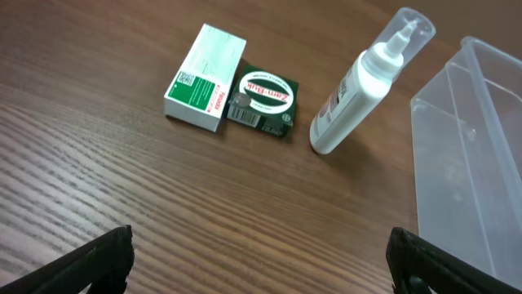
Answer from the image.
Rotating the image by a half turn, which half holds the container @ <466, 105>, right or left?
left
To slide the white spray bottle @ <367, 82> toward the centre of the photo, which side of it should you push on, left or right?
right
